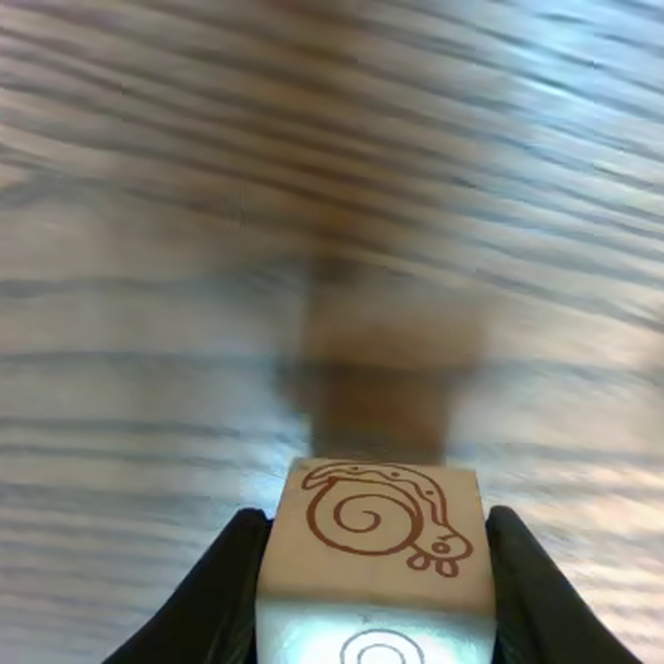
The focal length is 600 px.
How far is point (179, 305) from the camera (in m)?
0.105
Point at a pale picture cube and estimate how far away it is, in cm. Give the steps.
Pixel: (377, 572)
Endpoints: (264, 561), (489, 561)
Size in pixels = 489 − 264 = 225 px
True size ≈ 2.9 cm
Distance = focal length × true size ÷ size in pixels = 600 × 2.9 ÷ 225 = 7.7 cm
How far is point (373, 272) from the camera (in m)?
0.103
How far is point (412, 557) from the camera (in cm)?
7.9
